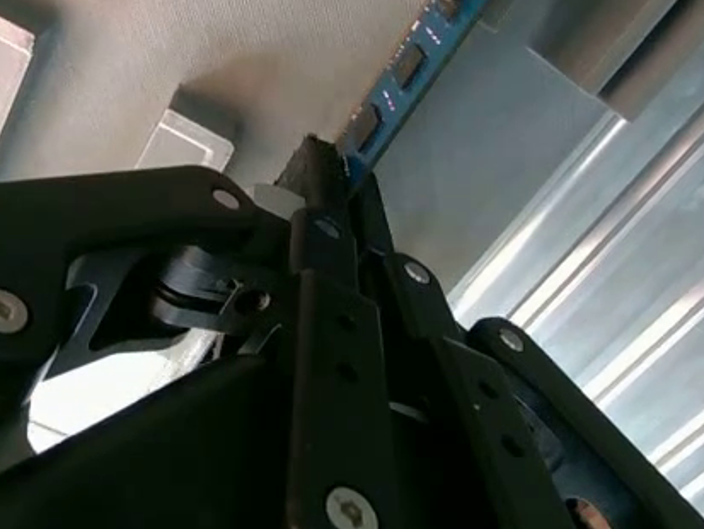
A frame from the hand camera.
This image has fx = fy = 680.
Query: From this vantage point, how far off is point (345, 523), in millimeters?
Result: 66mm
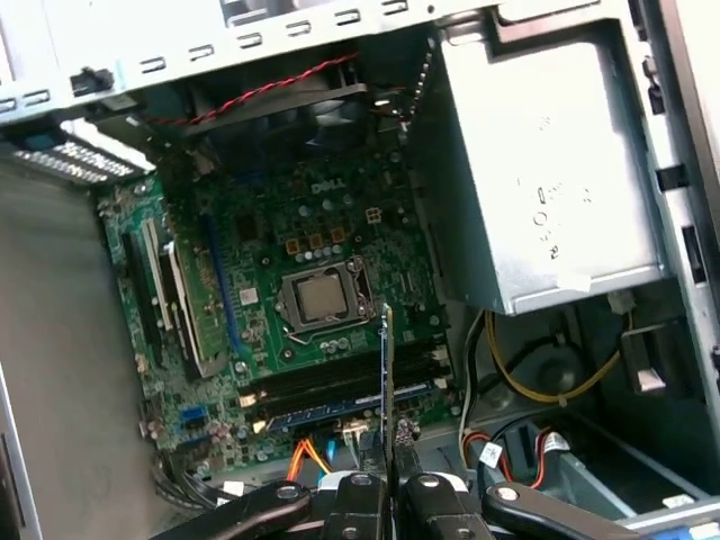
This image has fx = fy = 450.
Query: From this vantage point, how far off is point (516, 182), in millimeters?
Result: 208mm
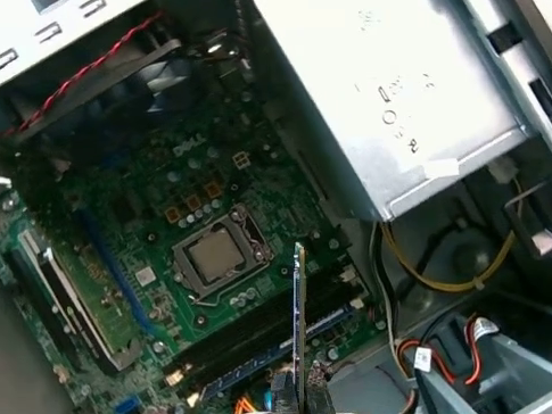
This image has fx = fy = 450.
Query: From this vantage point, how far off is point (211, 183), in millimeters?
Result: 341mm
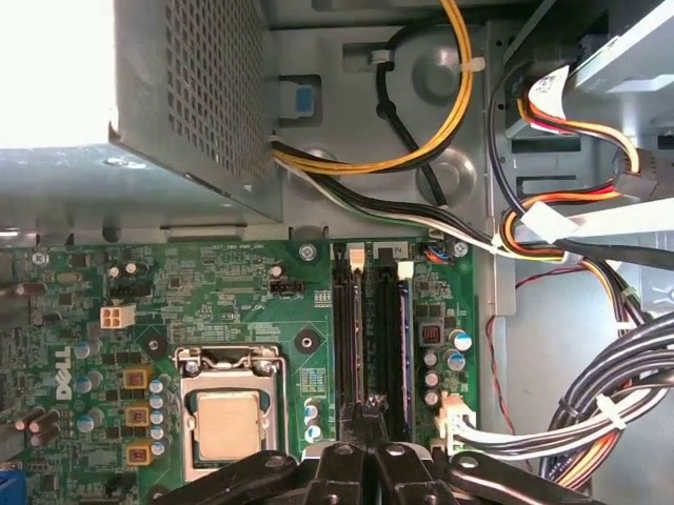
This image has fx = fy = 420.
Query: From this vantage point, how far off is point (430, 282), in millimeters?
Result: 199mm
